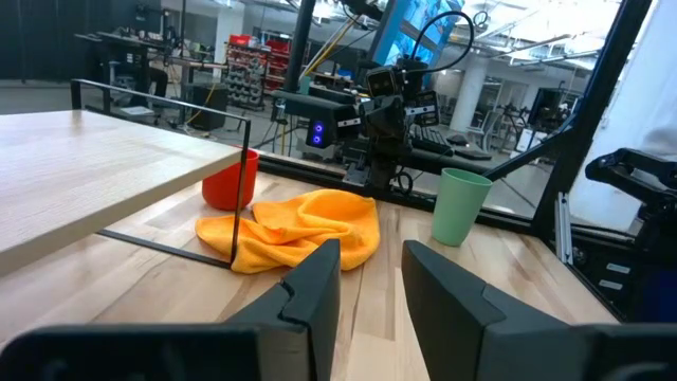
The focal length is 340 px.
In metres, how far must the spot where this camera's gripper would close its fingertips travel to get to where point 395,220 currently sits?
0.497

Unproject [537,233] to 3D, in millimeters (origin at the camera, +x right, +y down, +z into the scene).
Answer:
(426, 85, 738)

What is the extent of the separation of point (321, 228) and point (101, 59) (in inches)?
191.62

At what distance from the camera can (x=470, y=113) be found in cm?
425.8

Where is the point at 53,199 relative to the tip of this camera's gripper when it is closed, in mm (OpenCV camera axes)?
(-170, -16, 79)

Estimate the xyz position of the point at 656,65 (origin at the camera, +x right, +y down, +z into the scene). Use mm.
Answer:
(2372, -971, 2558)

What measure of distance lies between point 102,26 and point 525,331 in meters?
5.444

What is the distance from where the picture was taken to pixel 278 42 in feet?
14.995

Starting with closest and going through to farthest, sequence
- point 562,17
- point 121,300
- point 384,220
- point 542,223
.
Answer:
1. point 121,300
2. point 384,220
3. point 542,223
4. point 562,17

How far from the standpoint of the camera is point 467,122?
4.290 meters

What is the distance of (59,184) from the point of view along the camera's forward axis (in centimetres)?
20.6

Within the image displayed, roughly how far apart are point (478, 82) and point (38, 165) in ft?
14.971

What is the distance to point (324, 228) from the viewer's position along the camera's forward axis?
1.536ft

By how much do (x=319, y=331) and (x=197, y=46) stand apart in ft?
17.125

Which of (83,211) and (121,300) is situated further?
(121,300)

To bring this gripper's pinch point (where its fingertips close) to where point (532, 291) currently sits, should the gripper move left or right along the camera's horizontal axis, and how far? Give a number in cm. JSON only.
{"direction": "right", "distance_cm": 26.8}

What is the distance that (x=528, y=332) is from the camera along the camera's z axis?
0.047m

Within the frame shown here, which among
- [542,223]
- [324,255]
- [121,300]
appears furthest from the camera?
[542,223]

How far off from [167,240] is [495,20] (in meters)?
4.846

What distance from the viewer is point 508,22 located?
415.6cm

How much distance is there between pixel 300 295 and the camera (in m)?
0.069

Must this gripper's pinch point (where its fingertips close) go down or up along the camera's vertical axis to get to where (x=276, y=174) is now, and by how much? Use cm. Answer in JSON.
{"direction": "up", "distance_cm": 6.3}

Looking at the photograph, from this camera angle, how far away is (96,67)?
4101mm

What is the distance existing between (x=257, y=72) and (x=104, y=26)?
1.878 meters

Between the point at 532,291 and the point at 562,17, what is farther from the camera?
the point at 562,17

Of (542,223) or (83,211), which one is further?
(542,223)

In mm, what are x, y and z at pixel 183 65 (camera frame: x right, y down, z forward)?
(-1950, -1590, 4198)
